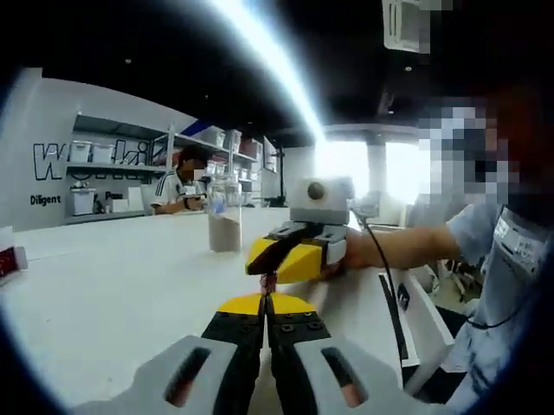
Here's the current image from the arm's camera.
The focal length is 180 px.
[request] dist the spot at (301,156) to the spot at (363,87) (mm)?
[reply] 2923 mm
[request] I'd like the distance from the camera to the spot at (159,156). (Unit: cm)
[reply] 245.0 cm
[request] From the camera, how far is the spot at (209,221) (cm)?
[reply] 37.4 cm
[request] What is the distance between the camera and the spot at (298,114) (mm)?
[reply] 3830 mm
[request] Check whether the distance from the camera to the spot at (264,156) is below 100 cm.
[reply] no
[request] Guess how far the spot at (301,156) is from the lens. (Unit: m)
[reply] 5.148 m
